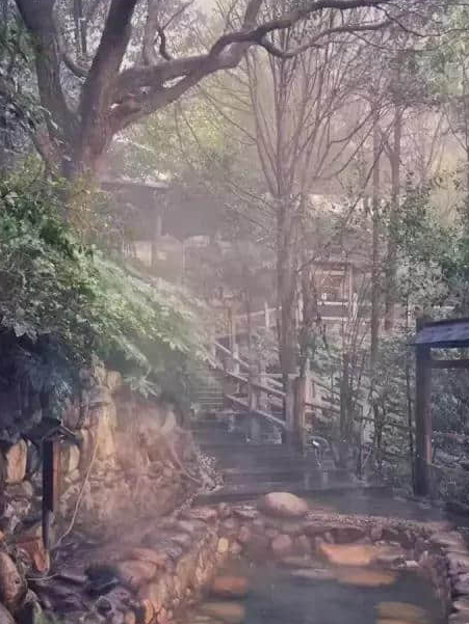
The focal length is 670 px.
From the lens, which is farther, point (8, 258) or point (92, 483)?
point (92, 483)

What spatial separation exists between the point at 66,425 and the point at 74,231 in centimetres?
188

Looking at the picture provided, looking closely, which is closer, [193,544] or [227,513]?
[193,544]

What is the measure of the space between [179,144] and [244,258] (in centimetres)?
554

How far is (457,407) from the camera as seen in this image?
1080cm

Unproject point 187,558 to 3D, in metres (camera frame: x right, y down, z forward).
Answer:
(-0.47, 2.48, 6.68)

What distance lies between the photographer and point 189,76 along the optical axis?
28.5 ft

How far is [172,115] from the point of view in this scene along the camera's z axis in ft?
58.3

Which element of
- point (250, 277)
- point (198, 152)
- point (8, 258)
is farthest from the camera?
point (250, 277)

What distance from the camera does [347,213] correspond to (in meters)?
13.8

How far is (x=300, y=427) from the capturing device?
11.5 meters

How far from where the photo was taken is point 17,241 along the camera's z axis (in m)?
5.27

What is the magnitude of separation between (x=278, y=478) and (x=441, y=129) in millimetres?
16900

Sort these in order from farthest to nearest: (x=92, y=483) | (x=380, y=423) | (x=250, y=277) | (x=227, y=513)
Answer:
(x=250, y=277), (x=380, y=423), (x=227, y=513), (x=92, y=483)

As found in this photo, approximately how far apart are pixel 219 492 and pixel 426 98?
947 centimetres

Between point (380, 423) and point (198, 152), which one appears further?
point (198, 152)

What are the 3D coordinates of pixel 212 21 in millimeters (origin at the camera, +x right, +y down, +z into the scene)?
(-555, -7363, 16958)

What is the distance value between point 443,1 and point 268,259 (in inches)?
439

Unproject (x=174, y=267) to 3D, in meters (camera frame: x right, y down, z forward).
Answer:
(-1.84, -1.36, 20.31)

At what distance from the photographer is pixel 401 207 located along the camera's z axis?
11.6 m

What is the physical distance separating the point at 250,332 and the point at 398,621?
1001 cm

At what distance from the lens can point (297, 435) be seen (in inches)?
455

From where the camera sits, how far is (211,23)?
669 inches
